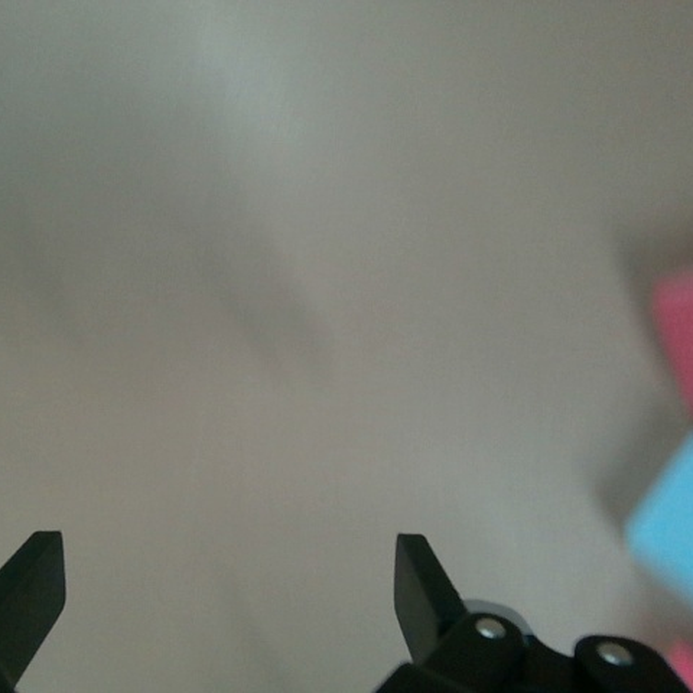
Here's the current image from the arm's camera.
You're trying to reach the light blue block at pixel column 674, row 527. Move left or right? Right
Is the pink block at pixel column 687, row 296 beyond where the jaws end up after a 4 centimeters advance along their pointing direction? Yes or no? Yes
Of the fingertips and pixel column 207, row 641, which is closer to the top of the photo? The fingertips
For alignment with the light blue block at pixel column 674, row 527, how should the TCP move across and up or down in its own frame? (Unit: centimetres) Right by 19.2 centimeters; down by 2.2 centimeters
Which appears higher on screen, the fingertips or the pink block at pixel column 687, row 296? The pink block at pixel column 687, row 296
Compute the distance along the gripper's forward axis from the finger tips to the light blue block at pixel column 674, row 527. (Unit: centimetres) 8.0 centimeters
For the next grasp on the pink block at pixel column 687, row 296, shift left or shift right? Right
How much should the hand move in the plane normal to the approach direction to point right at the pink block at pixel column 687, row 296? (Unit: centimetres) Right by 19.8 centimeters; up by 8.0 centimeters
